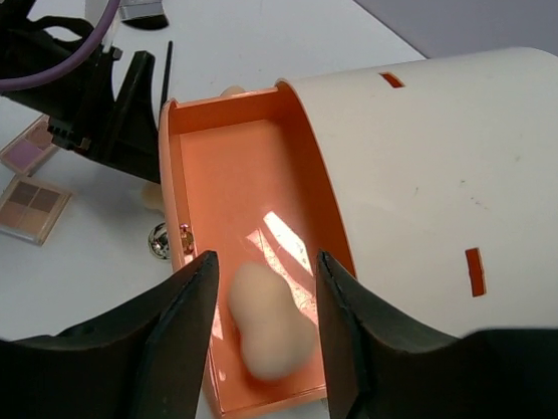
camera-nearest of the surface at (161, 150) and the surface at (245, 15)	surface at (161, 150)
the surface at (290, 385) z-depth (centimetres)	20.8
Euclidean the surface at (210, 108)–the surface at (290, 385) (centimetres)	17.8
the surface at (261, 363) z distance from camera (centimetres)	20.1
